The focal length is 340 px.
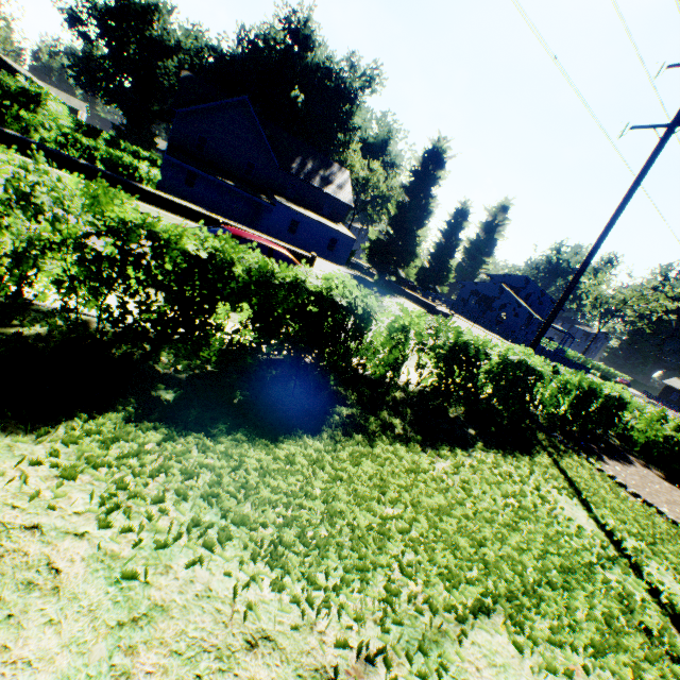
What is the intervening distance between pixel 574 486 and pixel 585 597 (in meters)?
3.58

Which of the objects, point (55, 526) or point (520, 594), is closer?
point (55, 526)

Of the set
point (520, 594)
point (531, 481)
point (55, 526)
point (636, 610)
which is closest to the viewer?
point (55, 526)

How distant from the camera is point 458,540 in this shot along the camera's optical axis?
3738mm

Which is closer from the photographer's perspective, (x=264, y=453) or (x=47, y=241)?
(x=264, y=453)

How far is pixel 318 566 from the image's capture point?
273 centimetres

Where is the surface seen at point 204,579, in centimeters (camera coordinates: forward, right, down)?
(232, -93, 164)

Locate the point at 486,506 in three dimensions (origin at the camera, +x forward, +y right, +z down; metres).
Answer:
(4.66, 2.00, 2.28)

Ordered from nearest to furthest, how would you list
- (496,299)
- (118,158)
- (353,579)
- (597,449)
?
(353,579) → (597,449) → (118,158) → (496,299)

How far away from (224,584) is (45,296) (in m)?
4.35

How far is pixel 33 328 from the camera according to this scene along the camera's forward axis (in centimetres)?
406

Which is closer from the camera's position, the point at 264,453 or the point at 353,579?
the point at 353,579

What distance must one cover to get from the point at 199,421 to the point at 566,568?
4.67 meters

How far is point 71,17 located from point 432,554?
9126cm

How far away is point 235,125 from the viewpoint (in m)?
34.2

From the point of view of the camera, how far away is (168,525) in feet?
8.42

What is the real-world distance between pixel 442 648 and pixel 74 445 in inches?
132

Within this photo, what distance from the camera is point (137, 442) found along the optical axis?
10.3 ft

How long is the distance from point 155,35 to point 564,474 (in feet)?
266

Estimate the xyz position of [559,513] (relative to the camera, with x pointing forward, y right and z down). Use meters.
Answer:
(5.48, 3.54, 2.80)

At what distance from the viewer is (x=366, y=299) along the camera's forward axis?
19.4 feet

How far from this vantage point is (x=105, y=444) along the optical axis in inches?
115

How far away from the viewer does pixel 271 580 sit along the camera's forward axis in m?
2.46
